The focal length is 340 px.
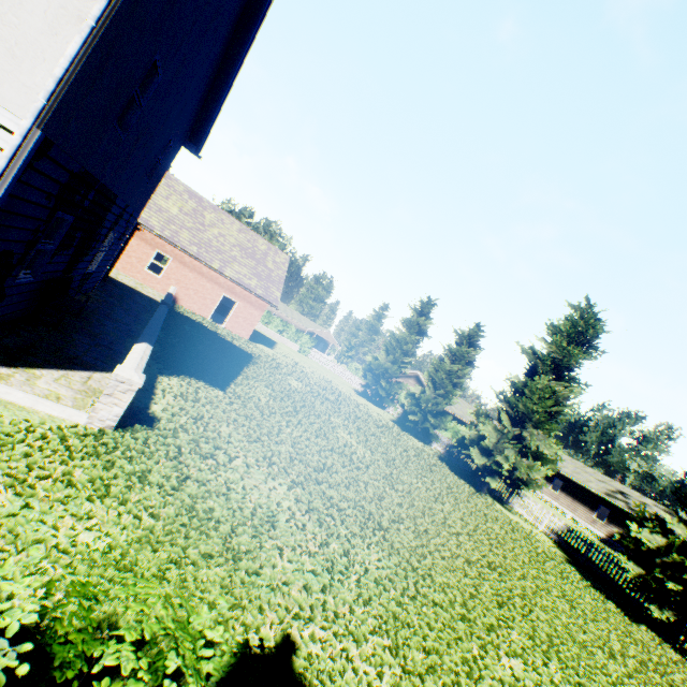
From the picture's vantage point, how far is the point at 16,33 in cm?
420

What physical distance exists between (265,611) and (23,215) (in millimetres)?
6647

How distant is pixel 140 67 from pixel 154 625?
811 cm

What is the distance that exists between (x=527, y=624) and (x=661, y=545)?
411 inches

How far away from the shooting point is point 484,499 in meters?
19.3

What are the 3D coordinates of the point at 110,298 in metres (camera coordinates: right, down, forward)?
(-9.34, -1.78, 13.74)

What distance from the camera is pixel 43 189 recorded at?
5.40m

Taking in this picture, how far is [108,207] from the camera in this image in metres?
9.11

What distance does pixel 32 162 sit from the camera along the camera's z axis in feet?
15.5

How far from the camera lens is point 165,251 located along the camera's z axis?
2266cm

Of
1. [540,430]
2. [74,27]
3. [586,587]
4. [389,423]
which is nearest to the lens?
[74,27]

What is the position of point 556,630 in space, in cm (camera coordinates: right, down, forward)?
(511, 688, 823)

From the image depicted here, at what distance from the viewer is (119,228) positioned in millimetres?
11523

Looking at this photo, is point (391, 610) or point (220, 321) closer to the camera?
point (391, 610)

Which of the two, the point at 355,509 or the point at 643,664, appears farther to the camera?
the point at 643,664

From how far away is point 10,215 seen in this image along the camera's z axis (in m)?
4.94

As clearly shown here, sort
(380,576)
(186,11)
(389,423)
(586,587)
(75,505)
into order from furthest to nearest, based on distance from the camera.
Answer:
(389,423) → (586,587) → (186,11) → (380,576) → (75,505)

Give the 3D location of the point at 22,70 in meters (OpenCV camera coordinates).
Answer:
(-4.02, -3.41, 4.29)

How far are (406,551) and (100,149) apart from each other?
10332mm

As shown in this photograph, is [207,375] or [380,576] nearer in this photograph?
[380,576]

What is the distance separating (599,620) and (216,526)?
13173 mm

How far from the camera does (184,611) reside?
3.52 m

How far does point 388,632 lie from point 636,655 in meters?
10.4
